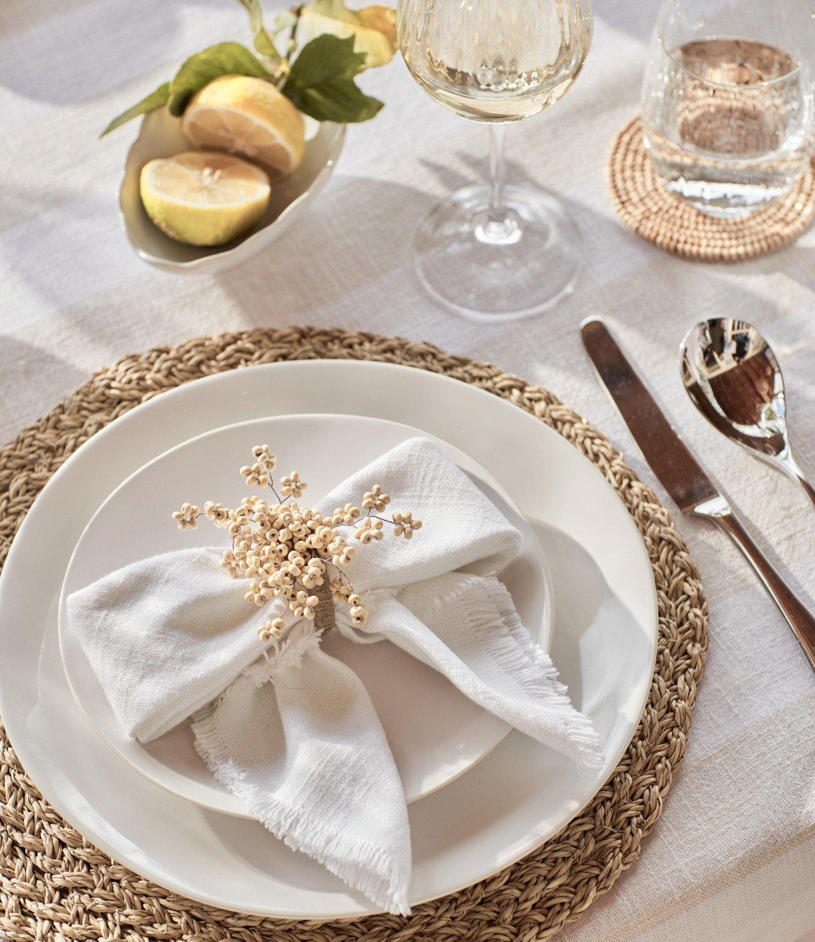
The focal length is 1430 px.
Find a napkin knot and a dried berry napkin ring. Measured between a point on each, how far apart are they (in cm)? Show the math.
Napkin knot: at (308, 691), depth: about 55.6 cm
Dried berry napkin ring: at (297, 544), depth: about 55.6 cm
Difference across the image: about 5.7 cm
Depth difference = 55.6 - 55.6 = 0.0 cm
Distance = sqrt(difference across the image^2 + depth difference^2) = sqrt(5.7^2 + 0.0^2) = 5.7 cm
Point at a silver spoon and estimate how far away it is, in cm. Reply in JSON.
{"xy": [739, 389], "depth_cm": 68.6}
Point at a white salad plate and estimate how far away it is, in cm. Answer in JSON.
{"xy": [380, 667], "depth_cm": 57.6}
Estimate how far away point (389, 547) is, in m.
0.57
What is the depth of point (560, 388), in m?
0.70
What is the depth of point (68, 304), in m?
0.74
